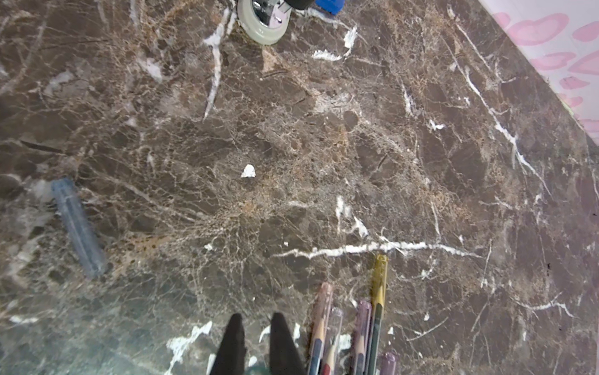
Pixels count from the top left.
Can you see whether point (377, 277) or point (227, 294) is farther from the camera?
=> Point (377, 277).
Compared with point (298, 208), is point (195, 257) farther from the camera? Answer yes or no.
=> No.
Point (195, 257) is how far from point (298, 208) (metres)?
=> 0.080 m.
What's the distance from my viewpoint to point (147, 294) (metres)?
=> 0.152 m.
